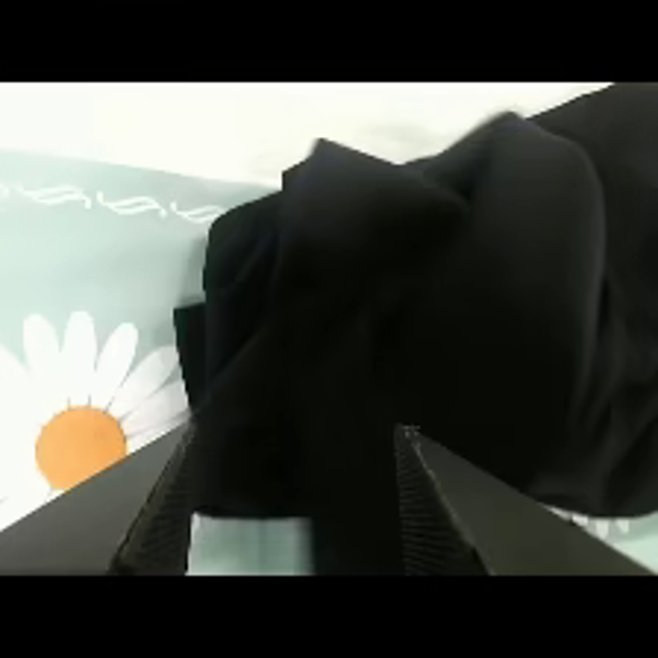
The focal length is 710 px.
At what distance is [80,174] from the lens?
0.32 m

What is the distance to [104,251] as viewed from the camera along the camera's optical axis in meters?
0.32

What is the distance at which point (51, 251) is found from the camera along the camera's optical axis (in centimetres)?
30.9

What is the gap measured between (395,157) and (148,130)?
5.55 inches

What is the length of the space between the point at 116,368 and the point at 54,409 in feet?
0.10

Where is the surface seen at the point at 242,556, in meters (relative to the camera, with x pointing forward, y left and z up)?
(0.330, 0.030, -0.101)

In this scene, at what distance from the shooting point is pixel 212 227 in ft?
1.12

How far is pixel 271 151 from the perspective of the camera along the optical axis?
36.5 centimetres

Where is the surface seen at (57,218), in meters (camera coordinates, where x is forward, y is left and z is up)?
(0.313, 0.110, 0.054)

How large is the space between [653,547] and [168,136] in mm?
387

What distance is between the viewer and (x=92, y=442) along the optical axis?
30.6cm

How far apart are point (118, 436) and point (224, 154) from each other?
0.15 metres

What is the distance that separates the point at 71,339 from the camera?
0.31 meters

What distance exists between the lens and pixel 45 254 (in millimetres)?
308

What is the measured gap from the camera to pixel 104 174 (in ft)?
1.06

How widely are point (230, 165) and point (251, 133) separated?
2.2 centimetres

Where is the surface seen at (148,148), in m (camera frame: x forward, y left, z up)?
(0.336, 0.075, 0.092)

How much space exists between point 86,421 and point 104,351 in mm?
32
